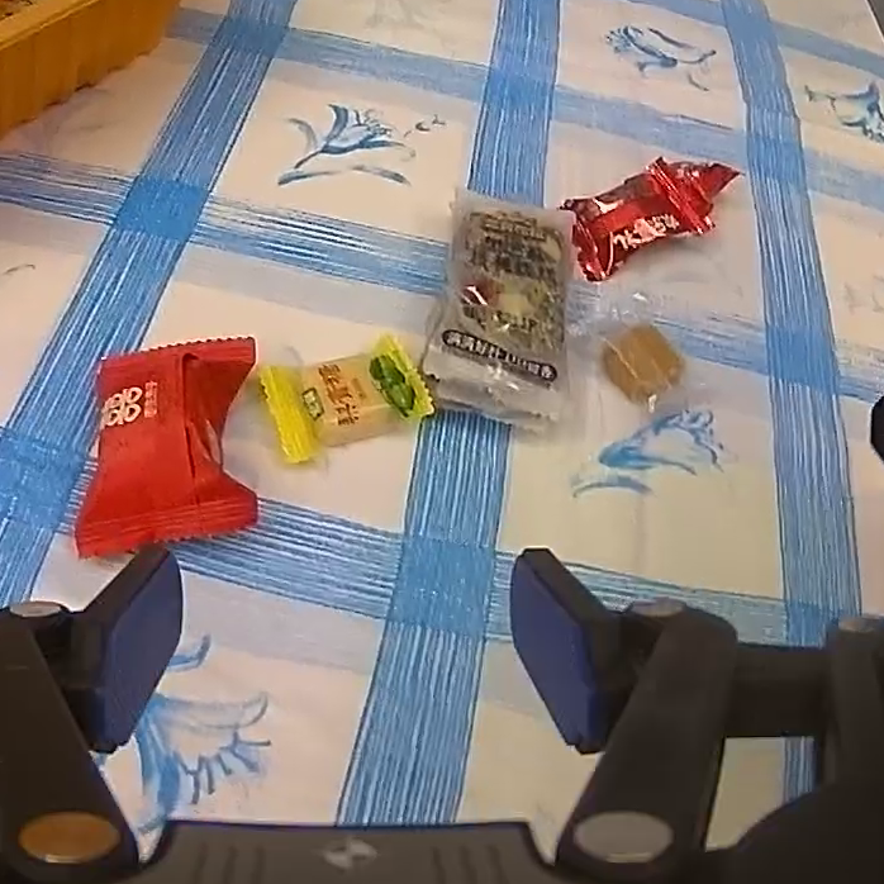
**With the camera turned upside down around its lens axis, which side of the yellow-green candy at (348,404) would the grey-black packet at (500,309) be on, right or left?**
left

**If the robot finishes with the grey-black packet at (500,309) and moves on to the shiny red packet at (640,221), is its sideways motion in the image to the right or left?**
right

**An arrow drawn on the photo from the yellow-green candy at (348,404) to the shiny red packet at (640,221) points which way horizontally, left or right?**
right

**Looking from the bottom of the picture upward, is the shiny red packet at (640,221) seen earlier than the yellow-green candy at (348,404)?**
no

